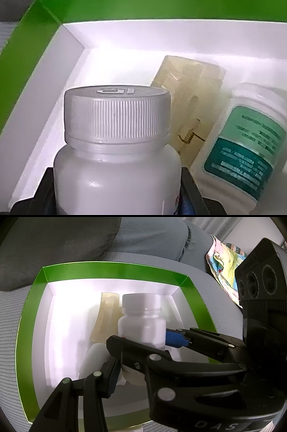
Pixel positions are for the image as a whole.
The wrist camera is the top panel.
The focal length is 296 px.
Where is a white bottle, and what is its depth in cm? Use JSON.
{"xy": [117, 173], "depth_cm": 8.0}
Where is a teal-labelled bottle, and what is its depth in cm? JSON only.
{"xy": [244, 149], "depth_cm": 11.9}
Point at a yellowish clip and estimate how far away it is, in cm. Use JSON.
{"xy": [189, 87], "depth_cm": 16.6}
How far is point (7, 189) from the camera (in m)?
0.214
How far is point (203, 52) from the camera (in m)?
0.191
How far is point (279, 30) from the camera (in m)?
0.143
